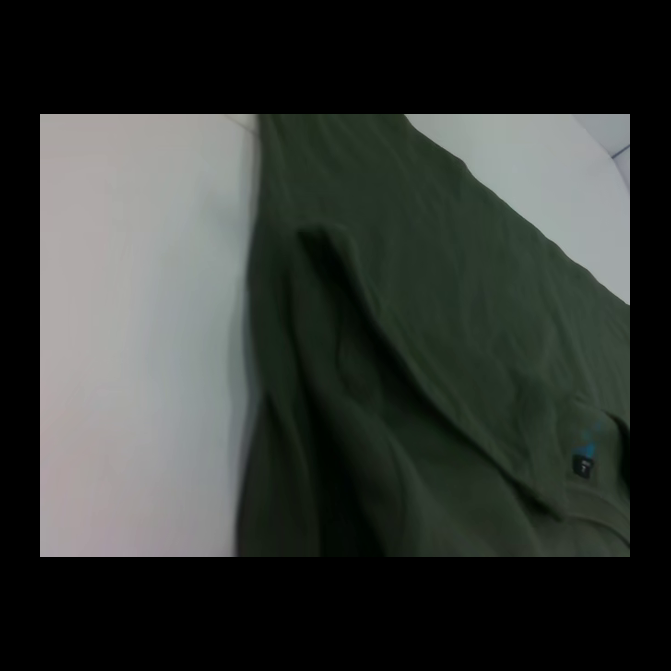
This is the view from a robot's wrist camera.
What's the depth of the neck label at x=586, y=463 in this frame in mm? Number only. 360
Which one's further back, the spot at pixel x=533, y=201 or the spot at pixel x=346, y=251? spot at pixel x=533, y=201
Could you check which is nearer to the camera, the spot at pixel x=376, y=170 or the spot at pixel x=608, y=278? spot at pixel x=376, y=170
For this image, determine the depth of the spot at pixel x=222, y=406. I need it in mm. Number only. 207
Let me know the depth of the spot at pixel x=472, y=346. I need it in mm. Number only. 349
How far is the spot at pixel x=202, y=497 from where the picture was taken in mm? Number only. 185
